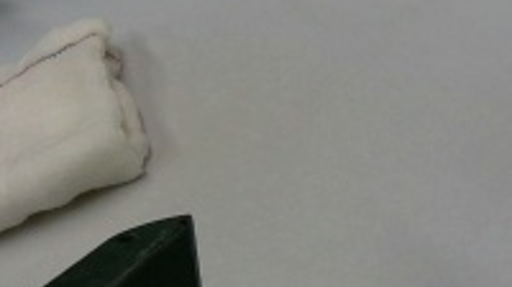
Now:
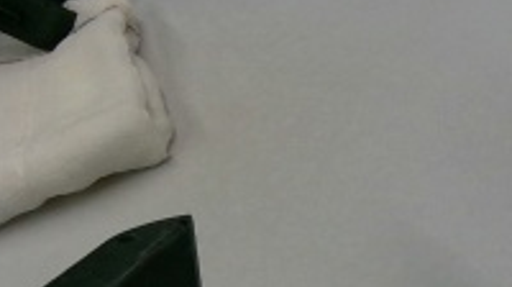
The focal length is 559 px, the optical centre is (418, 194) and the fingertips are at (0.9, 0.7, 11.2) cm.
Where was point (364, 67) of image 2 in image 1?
[329, 85]
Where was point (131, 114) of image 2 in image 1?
[108, 133]
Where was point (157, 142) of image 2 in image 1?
[132, 159]
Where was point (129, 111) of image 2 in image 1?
[105, 131]
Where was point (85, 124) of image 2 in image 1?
[64, 143]
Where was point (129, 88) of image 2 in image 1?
[106, 110]
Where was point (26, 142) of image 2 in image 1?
[10, 162]
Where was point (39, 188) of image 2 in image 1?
[22, 204]
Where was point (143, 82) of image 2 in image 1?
[120, 104]
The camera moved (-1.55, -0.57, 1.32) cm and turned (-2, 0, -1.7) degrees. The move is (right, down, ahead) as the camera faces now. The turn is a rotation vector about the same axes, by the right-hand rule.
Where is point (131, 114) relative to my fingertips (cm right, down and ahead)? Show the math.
Same point in image 1: (108, 133)
Lens distortion: small
With the camera's turn undone = (108, 133) rotated by (2, 0, 1.7) degrees = (109, 104)
Shift in x = 109 - 131 = -22 px
Pixels from centre = 109 - 418 = -309 px
Depth = (focal length * move right - pixels from centre * move ahead) / shift = (559 * (-1.55) - (-309) * 1.32) / (-22) = (-866.45 - (-407.88)) / (-22) = -458.57 / (-22) = 20.8 cm
Right of the camera = (x - centre x) * depth / focal length = (131 - 418) * 20.8 / 559 = -10.7 cm
Down from the camera = (y - centre y) * depth / focal length = (114 - 194) * 20.8 / 559 = -3.0 cm
Offset = (right, down, depth) - fingertips = (-10.7, -3.0, 20.8) - (0.9, 0.7, 11.2) = (-11.6, -3.7, 9.6) cm
Between the fingers? no
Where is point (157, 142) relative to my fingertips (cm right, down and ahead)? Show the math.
Same point in image 1: (132, 159)
Lens distortion: small
With the camera's turn undone = (132, 159) rotated by (2, 0, 1.7) degrees = (133, 131)
Shift in x = 133 - 157 = -24 px
Pixels from centre = 133 - 418 = -285 px
Depth = (focal length * move right - pixels from centre * move ahead) / shift = (559 * (-1.55) - (-285) * 1.32) / (-24) = (-866.45 - (-376.2)) / (-24) = -490.25 / (-24) = 20.4 cm
Right of the camera = (x - centre x) * depth / focal length = (157 - 418) * 20.4 / 559 = -9.5 cm
Down from the camera = (y - centre y) * depth / focal length = (142 - 194) * 20.4 / 559 = -1.9 cm
Offset = (right, down, depth) - fingertips = (-9.5, -1.9, 20.4) - (0.9, 0.7, 11.2) = (-10.4, -2.6, 9.2) cm
Between the fingers? no
